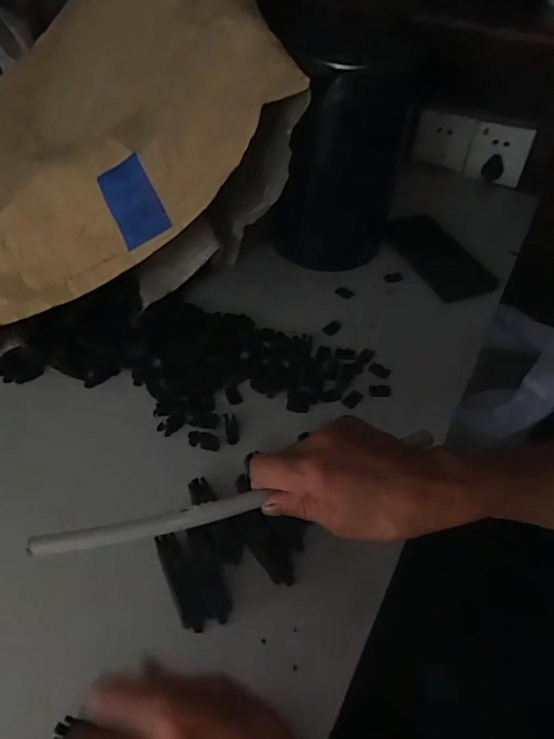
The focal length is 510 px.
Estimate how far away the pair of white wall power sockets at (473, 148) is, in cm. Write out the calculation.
Endpoints: (415, 135), (527, 159)
Real size ≈ 17.1 cm
Size in the image = √((527 - 415)² + (159 - 135)²) = 115 px
Depth = focal length × real size / size in the image = 510 × 17.1 / 115 = 75.8 cm
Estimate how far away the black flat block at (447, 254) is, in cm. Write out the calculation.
Endpoints: (398, 218), (476, 297)
Real size ≈ 14.1 cm
Size in the image = √((476 - 398)² + (297 - 218)²) = 111 px
Depth = focal length × real size / size in the image = 510 × 14.1 / 111 = 64.8 cm
